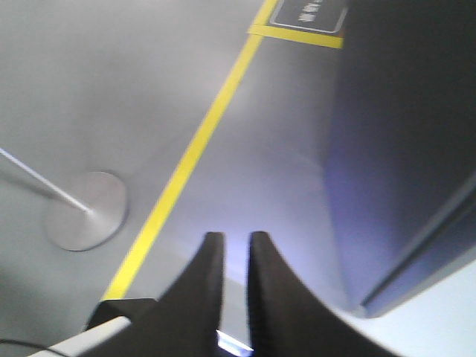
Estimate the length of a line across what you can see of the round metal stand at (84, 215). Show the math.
Actual span ≈ 28.6 cm
Endpoints: (55, 242), (121, 182)
Span in pixels = √((121 - 55)² + (242 - 182)²) = 89 px
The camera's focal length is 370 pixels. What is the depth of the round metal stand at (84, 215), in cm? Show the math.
Distance = focal length × actual span / span in pixels = 370 × 28.6 / 89 = 118.9 cm
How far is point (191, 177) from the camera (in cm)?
123.4
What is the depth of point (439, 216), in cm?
37.8
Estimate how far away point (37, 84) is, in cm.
162.8
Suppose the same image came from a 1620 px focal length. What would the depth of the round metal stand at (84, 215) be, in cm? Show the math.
Distance = focal length × actual span / span in pixels = 1620 × 28.6 / 89 = 520.6 cm
